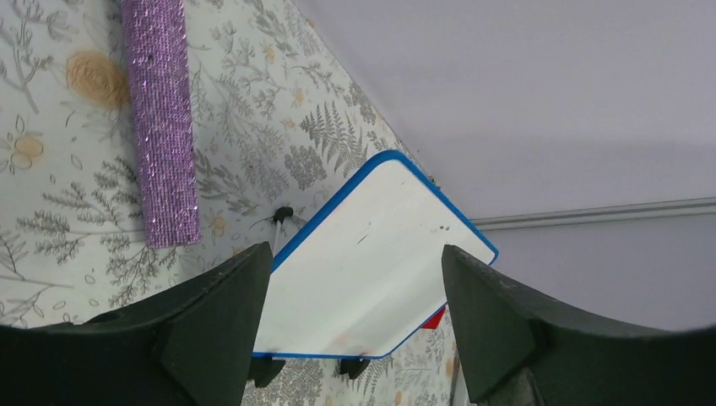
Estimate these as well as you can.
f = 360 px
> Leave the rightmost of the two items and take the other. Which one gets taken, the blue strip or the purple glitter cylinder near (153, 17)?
the purple glitter cylinder
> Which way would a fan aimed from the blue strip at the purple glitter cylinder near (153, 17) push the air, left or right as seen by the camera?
left
